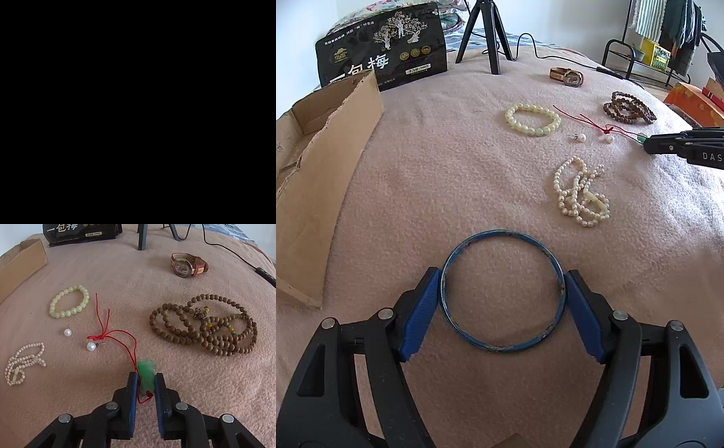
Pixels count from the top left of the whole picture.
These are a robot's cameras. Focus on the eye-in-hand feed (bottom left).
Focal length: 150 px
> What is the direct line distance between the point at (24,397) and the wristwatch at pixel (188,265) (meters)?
around 0.269 m
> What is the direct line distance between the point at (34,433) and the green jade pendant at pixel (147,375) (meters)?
around 0.123 m
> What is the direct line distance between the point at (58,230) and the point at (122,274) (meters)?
around 0.311 m
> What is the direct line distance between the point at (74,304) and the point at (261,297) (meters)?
around 0.288 m
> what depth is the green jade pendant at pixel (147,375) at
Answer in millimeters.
around 118 mm
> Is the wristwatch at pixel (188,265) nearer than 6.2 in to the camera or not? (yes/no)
no
